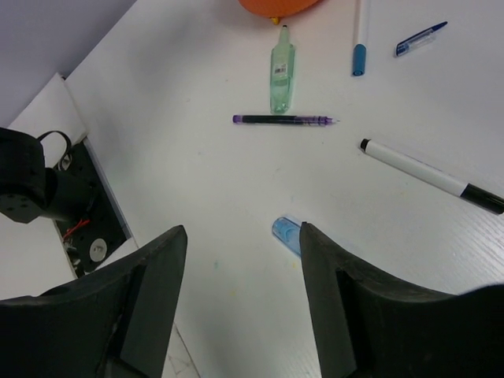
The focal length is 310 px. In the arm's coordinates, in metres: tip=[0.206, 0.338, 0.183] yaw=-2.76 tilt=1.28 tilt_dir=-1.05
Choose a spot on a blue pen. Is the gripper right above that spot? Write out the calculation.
Blue pen: at (426, 35)
Spot straight below the gripper: (320, 269)
Offset right in the image ≈ 0.125 m
Offset up in the image ≈ 0.210 m
Image right, in the arm's axes = (cos(yaw), sin(yaw)) = (cos(-2.76), sin(-2.76)) = (-0.928, -0.372)
Image up, in the arm's axes = (-sin(yaw), cos(yaw)) = (0.372, -0.928)
Move = offset right × image right + offset up × image up = 0.125 × (-0.928, -0.372) + 0.210 × (0.372, -0.928) = (-0.038, -0.241) m
Target = tip + move = (0.206, 0.338) + (-0.038, -0.241) = (0.168, 0.097) m
Length of the move = √((-0.038)² + (-0.241)²) = 0.244 m
Lined up (within 0.02 m)? 0.244 ≥ 0.02, so no
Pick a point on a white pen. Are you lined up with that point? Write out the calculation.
White pen: at (405, 163)
Spot straight below the gripper: (320, 269)
Offset right in the image ≈ 0.085 m
Offset up in the image ≈ 0.085 m
Image right, in the arm's axes = (cos(yaw), sin(yaw)) = (cos(-2.76), sin(-2.76)) = (-0.928, -0.372)
Image up, in the arm's axes = (-sin(yaw), cos(yaw)) = (0.372, -0.928)
Move = offset right × image right + offset up × image up = 0.085 × (-0.928, -0.372) + 0.085 × (0.372, -0.928) = (-0.047, -0.111) m
Target = tip + move = (0.206, 0.338) + (-0.047, -0.111) = (0.159, 0.227) m
Length of the move = √((-0.047)² + (-0.111)²) = 0.121 m
Lined up (within 0.02 m)? 0.121 ≥ 0.02, so no
